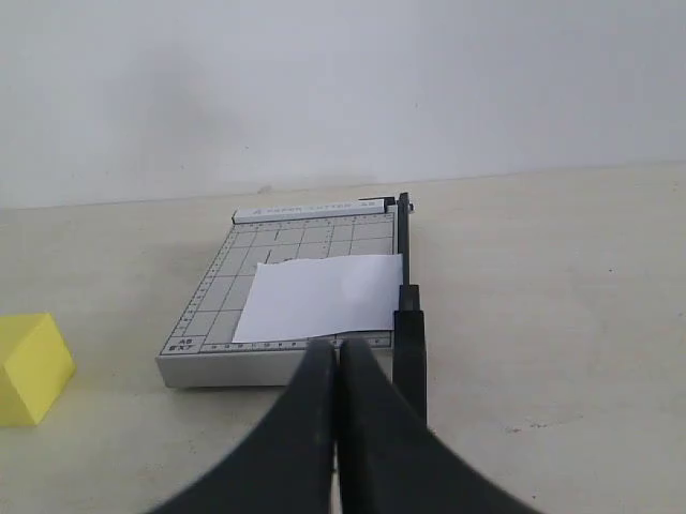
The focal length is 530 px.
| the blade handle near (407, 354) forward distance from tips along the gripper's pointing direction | 6.7 in |
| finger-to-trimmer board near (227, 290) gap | 13.8 in |
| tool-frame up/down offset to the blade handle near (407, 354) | down 4.1 in |
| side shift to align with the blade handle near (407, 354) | right 1.7 in |
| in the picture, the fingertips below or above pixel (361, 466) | above |
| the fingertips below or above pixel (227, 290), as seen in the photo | below |
